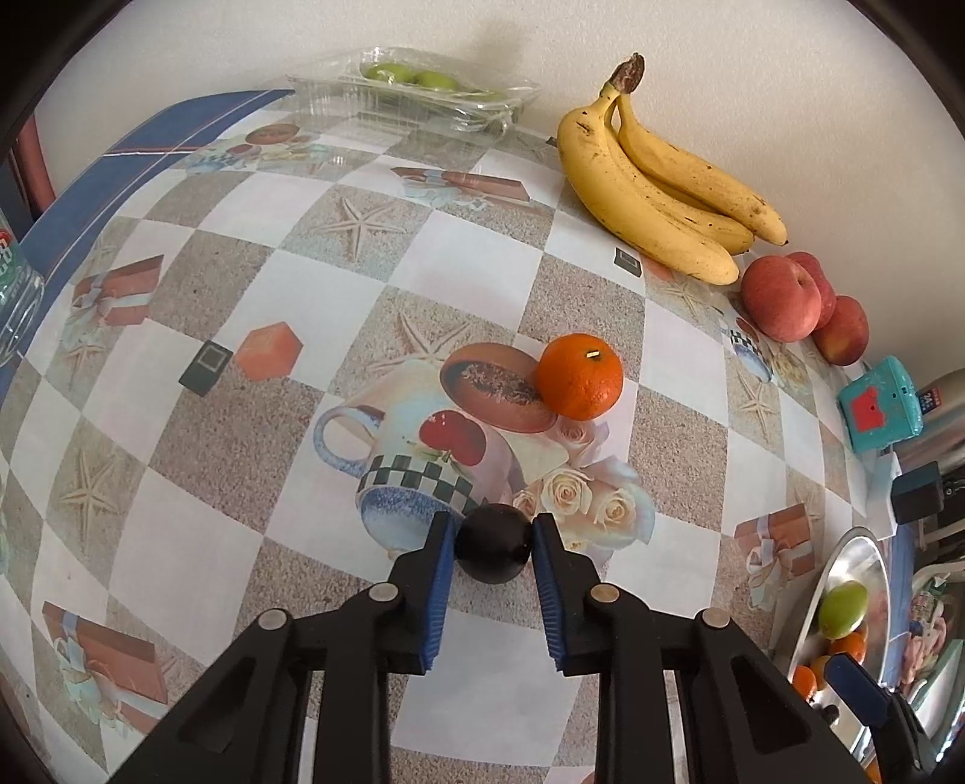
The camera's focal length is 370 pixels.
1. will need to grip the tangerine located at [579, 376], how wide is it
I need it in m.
approximately 0.035 m
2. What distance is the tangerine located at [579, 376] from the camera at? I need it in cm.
approximately 13.5 cm
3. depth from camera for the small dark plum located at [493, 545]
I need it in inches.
approximately 4.3 in
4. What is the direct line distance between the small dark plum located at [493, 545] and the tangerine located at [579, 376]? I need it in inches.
approximately 2.7 in
